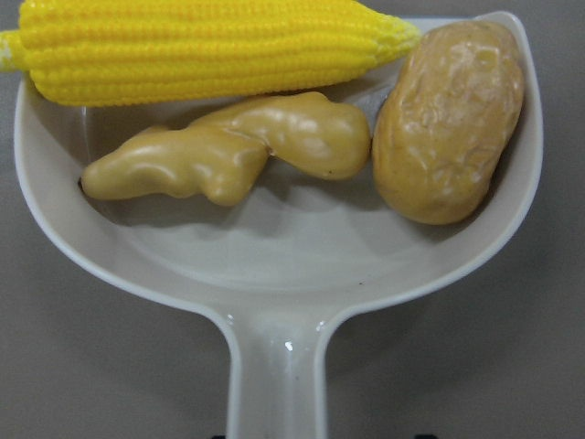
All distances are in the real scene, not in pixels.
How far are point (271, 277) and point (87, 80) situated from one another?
117 mm

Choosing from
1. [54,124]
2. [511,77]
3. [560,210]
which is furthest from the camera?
[560,210]

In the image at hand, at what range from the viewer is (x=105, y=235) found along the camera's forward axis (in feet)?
0.656

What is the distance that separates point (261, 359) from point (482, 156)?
12.2cm

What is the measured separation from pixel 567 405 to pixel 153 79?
0.240 metres

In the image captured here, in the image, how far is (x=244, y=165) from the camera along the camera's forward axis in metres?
0.190

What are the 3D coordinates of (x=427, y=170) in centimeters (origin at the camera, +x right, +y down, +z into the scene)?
(5.6, -2.1, 17.6)

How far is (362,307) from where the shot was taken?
173 mm

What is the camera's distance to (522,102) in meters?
0.193

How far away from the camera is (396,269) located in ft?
0.677

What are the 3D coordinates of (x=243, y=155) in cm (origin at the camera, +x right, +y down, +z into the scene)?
(-2.2, -3.0, 19.0)

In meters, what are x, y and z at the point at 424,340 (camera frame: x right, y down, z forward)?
(0.063, 0.057, 0.204)

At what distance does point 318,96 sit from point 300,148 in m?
0.028

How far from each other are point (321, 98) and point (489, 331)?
13.8 centimetres

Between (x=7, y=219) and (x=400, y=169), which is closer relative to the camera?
(x=400, y=169)

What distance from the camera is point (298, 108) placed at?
7.68 inches

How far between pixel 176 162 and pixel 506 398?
0.188m

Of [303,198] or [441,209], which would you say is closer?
[441,209]

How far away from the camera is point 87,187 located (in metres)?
0.196

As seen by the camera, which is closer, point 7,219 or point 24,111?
point 24,111

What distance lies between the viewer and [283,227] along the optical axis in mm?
212

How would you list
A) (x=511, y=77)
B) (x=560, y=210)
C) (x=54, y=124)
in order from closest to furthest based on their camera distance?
(x=511, y=77) → (x=54, y=124) → (x=560, y=210)

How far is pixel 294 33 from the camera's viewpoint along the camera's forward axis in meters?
0.188
